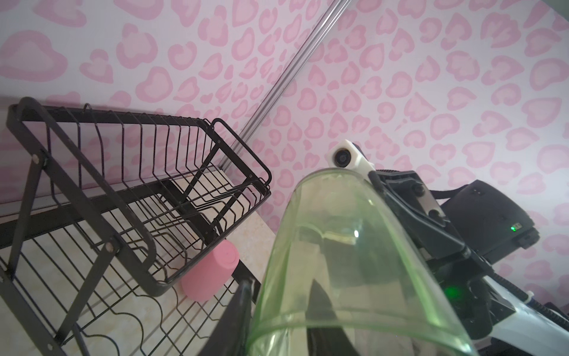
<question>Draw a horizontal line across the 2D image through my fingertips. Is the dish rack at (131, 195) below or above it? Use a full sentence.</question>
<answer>The dish rack at (131, 195) appears above the fingertips in the 2D image.</answer>
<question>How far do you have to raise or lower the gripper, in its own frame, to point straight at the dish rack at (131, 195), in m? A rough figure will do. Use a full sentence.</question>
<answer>The gripper's vertical error to the dish rack at (131, 195), expressed in its own frame, is 0.13 metres down.</answer>
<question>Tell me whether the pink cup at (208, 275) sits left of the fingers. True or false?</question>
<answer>True</answer>
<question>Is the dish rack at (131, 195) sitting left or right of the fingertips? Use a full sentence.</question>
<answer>With respect to the fingers, the dish rack at (131, 195) is located on the left.</answer>
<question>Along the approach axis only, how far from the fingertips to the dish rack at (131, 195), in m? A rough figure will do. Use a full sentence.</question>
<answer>The forward offset of the dish rack at (131, 195) from the gripper's fingertips along the approach axis is 0.30 metres.</answer>
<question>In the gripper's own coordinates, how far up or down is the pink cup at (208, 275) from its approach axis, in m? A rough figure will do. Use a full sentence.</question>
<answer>In the gripper frame, the vertical correction needed to align with the pink cup at (208, 275) is 0.22 metres down.</answer>
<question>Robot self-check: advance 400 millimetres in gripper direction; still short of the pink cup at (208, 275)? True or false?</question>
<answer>False</answer>
